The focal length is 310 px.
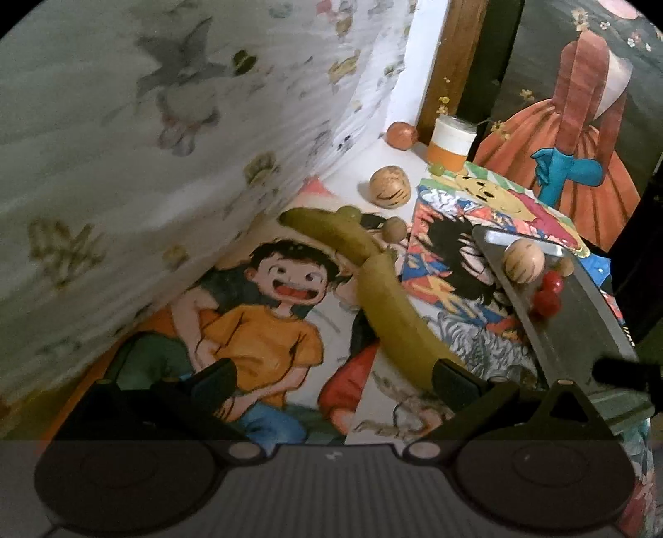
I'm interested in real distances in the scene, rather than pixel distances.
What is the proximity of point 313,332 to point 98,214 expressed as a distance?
0.16 meters

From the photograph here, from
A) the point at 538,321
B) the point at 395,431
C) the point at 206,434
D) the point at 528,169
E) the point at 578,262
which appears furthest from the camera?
the point at 528,169

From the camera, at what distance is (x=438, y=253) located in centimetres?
32.1

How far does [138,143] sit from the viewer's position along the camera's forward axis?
95 millimetres

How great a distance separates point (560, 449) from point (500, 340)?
8.45 inches

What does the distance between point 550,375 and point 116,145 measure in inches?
12.51

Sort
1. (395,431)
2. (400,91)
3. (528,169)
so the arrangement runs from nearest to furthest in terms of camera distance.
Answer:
(395,431)
(400,91)
(528,169)

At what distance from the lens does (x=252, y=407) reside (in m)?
0.16

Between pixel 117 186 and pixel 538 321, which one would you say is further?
pixel 538 321

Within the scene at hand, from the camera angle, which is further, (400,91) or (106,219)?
(400,91)

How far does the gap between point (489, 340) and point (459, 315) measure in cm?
3.5

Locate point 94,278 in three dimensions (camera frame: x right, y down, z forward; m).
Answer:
(-0.102, -0.004, 0.102)

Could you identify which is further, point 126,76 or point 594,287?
point 594,287

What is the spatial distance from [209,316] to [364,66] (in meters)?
0.29

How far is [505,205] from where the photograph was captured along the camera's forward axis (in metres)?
0.49

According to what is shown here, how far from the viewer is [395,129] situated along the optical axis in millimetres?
555

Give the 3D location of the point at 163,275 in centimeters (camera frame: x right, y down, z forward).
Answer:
(-9.1, -0.7, 14.7)

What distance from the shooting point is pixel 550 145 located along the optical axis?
0.65 metres

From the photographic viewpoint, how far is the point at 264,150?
0.586 ft

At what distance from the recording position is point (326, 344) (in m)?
0.21

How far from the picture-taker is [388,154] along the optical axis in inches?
21.19

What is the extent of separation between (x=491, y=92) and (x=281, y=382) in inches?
34.78

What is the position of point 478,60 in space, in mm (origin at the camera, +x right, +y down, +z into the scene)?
(391, -617, 594)
